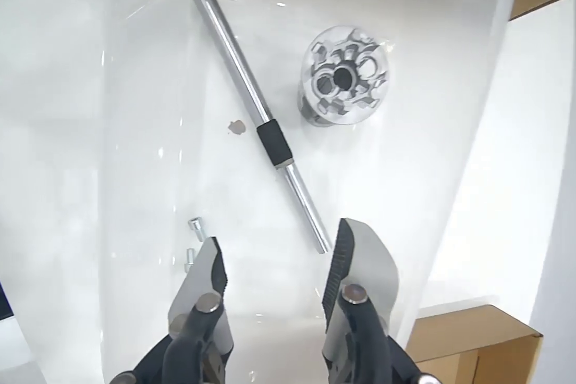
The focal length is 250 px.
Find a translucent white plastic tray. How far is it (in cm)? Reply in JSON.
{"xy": [175, 163], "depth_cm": 21.3}
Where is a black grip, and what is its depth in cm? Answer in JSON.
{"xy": [270, 135], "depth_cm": 19.6}
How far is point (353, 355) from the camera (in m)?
0.07
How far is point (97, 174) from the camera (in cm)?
20.6
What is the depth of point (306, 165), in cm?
22.8
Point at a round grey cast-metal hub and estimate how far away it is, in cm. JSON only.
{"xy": [344, 66], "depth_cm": 15.2}
